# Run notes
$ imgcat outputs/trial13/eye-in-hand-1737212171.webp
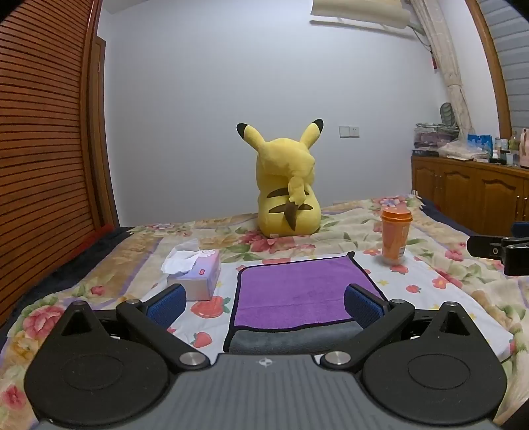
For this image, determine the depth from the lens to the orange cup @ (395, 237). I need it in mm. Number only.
545
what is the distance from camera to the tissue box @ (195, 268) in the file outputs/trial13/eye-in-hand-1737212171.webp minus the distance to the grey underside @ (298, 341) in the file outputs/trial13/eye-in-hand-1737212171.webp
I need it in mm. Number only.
170
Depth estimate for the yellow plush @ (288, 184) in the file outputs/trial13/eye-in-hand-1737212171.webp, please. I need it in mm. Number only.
861
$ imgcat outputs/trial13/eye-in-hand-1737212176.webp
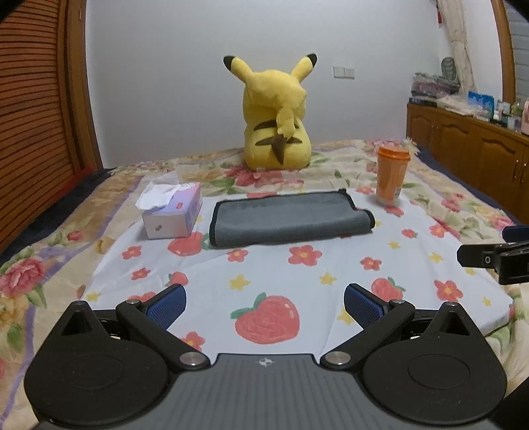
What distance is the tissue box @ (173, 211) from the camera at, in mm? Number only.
434
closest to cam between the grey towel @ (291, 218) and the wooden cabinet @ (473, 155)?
grey towel
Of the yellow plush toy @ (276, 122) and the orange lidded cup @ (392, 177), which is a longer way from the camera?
yellow plush toy
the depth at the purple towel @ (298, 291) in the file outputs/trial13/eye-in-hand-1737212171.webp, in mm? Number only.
500
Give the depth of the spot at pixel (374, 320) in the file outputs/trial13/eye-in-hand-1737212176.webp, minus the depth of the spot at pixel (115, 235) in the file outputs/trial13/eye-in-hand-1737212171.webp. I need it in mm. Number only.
-791
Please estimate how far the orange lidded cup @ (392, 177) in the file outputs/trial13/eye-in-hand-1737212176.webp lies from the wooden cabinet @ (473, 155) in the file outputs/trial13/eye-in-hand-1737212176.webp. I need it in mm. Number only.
1196
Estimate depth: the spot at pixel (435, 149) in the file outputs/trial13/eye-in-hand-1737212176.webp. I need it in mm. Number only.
1448
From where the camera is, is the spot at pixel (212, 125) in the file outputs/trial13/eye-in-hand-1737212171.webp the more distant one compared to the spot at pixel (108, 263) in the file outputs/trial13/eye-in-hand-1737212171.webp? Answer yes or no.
Yes.
